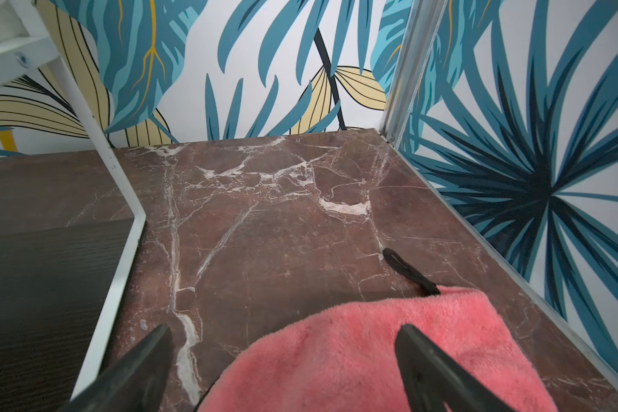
**Does the fluffy pink cloth located at (322, 365) lie on the left-hand or right-hand side of the gripper?**
Right.

**If the end effector travels 0.012 m straight along where it's pointed, does it stop short of the fluffy pink cloth located at (322, 365)? Return a boolean.**
True

**In the wrist image, what vertical offset does the fluffy pink cloth located at (322, 365) have from the end effector's pointing axis?**
0.068 m down.

